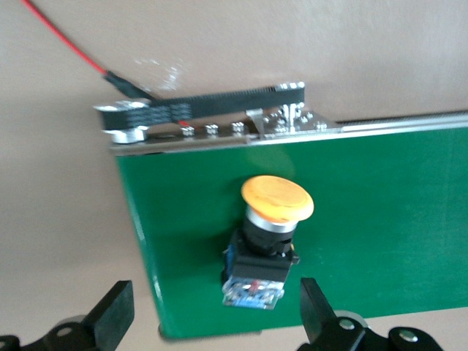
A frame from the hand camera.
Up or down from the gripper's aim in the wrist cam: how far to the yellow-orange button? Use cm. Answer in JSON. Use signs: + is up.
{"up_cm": 5.1}
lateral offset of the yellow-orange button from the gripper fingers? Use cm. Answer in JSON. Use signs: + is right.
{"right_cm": 3.4}
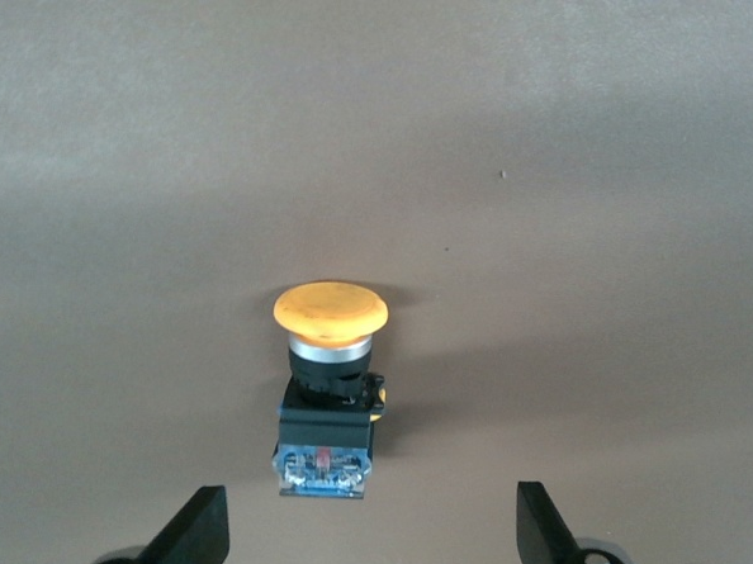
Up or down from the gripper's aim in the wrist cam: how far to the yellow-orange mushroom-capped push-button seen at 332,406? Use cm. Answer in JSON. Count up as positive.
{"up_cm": 2.6}
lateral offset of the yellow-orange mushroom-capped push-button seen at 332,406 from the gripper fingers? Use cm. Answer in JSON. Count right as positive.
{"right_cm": -1.6}
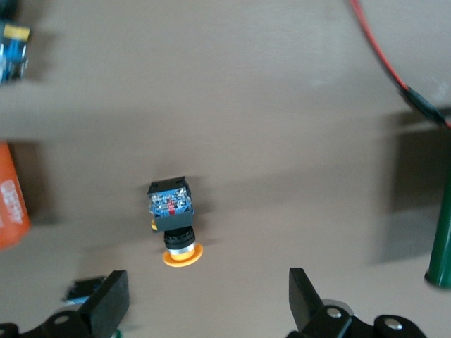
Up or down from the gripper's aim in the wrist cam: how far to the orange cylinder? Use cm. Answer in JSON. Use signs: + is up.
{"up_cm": 1.8}
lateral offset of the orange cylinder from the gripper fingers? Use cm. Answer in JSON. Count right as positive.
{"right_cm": -16.3}
